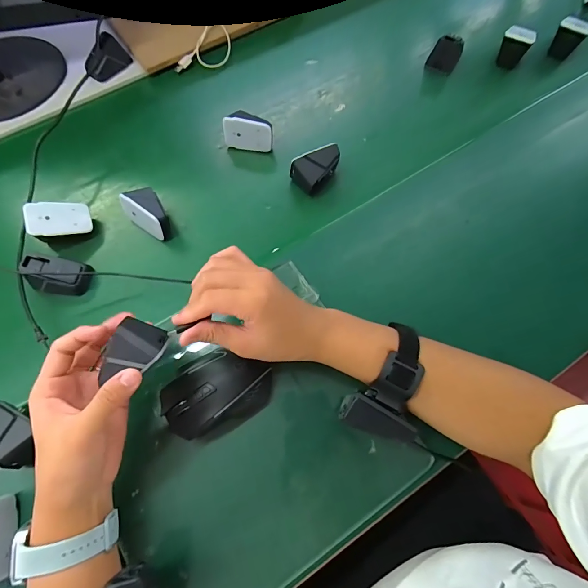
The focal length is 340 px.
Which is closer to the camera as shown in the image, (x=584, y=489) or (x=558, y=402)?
(x=584, y=489)

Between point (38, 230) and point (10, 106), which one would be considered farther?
point (10, 106)

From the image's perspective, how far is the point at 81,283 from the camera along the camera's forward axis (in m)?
0.409

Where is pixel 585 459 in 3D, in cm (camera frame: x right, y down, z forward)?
(21.4, 12.2, 25.1)

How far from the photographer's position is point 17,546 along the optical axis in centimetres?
26.4

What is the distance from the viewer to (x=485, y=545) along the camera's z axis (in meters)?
0.339

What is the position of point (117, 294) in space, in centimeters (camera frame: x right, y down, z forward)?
(-22.4, 0.1, 43.3)

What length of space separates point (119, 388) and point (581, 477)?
0.354 meters

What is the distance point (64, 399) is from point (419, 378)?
12.07 inches

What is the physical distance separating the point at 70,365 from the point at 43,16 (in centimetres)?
50.6

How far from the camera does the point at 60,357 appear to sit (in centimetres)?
29.0

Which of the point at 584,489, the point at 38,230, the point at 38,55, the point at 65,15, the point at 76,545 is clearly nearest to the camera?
the point at 584,489

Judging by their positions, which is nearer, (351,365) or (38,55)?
(351,365)

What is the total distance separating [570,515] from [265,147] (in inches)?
20.03

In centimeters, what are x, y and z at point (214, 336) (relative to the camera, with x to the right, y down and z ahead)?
(-7.0, 3.8, 30.1)

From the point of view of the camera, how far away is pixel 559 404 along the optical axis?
0.303 meters

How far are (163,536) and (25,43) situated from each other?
74.4 cm

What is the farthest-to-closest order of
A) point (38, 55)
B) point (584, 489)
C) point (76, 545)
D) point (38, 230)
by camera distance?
point (38, 55), point (38, 230), point (76, 545), point (584, 489)

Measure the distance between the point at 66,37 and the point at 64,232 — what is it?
39.2cm

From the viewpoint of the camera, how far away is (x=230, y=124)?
0.470 m

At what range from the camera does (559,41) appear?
54.6 centimetres

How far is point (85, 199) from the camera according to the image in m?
0.481

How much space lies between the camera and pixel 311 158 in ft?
1.451
